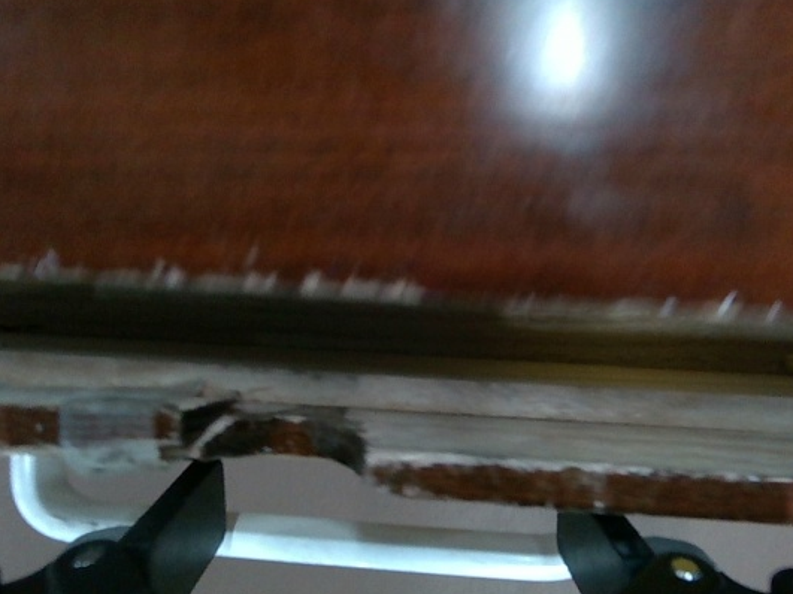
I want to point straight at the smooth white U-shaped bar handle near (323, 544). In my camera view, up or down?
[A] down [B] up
A
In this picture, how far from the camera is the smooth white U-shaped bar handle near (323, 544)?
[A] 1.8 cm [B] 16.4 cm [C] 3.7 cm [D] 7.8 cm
B
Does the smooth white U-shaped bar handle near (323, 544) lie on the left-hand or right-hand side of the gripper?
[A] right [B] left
B
